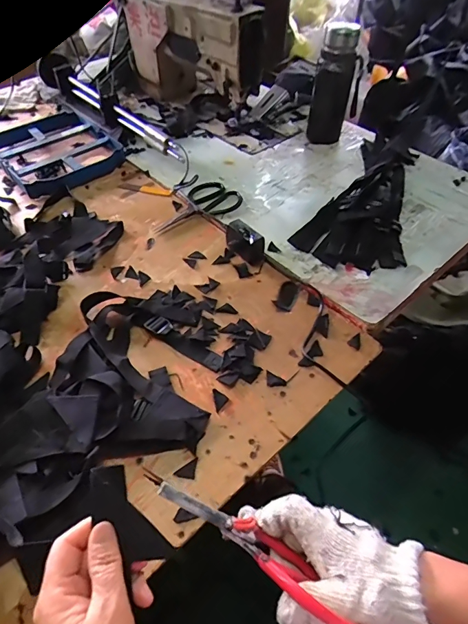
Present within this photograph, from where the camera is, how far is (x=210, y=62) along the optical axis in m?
0.836

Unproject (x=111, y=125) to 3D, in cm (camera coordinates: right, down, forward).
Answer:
(-27.0, -41.1, 88.7)

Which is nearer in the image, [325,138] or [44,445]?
[44,445]

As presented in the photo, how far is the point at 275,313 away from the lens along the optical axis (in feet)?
1.982

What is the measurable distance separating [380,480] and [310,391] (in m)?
0.774

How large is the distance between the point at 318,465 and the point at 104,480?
97.9 cm

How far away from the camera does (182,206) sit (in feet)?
2.478

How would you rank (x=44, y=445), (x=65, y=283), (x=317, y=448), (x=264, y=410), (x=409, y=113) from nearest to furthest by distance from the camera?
(x=44, y=445) < (x=264, y=410) < (x=65, y=283) < (x=317, y=448) < (x=409, y=113)

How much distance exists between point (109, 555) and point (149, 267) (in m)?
0.450

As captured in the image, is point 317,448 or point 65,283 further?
point 317,448

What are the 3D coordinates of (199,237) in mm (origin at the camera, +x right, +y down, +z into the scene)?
(-60, -131, 707)

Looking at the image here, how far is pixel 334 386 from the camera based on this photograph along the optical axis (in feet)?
1.736

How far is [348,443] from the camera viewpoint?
119.2 cm

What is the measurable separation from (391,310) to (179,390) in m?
0.328

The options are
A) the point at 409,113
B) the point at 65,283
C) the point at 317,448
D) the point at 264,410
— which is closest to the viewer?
the point at 264,410

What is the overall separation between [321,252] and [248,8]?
19.10 inches

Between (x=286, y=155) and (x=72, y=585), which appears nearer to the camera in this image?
(x=72, y=585)

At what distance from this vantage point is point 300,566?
1.129 feet

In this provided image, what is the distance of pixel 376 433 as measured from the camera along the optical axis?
3.901ft

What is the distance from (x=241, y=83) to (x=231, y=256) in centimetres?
39.8

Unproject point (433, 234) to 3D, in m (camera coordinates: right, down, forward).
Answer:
(0.337, -0.131, 0.681)

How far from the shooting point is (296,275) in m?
0.636

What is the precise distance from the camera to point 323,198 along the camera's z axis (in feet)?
2.467
